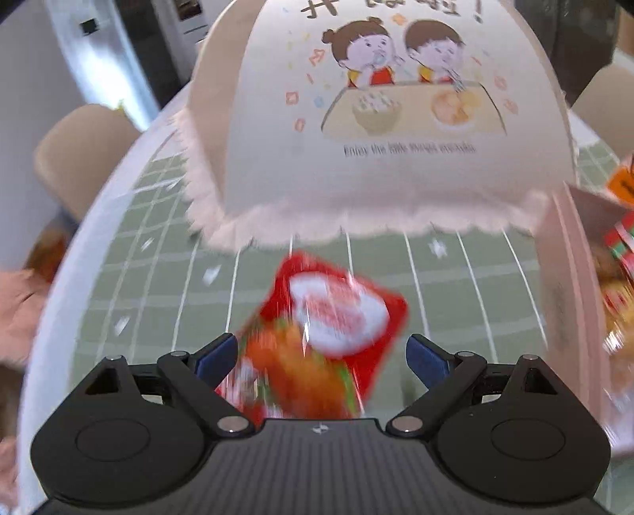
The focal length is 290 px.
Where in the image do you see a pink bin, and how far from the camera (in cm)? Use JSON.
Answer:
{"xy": [562, 277], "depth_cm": 16.4}

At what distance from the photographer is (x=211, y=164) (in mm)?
319

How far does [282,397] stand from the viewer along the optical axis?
0.510 feet

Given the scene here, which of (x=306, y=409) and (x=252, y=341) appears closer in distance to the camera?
(x=306, y=409)

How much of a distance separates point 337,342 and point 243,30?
0.494 meters

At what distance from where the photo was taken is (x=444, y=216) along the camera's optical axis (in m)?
0.226

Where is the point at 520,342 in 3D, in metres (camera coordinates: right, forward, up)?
(0.135, 0.161, -0.051)

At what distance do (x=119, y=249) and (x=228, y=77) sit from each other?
34.6 cm

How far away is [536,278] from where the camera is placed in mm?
182

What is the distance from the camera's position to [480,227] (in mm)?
217

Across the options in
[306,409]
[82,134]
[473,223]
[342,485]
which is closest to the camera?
[342,485]

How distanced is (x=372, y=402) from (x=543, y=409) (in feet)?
0.407

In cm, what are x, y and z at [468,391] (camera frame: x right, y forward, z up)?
(4.1, 6.9, -3.5)

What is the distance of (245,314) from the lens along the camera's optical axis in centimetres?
21.1

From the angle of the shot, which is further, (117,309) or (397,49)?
(117,309)

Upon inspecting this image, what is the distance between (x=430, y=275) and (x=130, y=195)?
1.289 ft

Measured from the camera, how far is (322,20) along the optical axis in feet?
0.600

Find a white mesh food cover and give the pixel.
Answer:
(376, 119)

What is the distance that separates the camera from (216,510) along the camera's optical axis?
31 mm
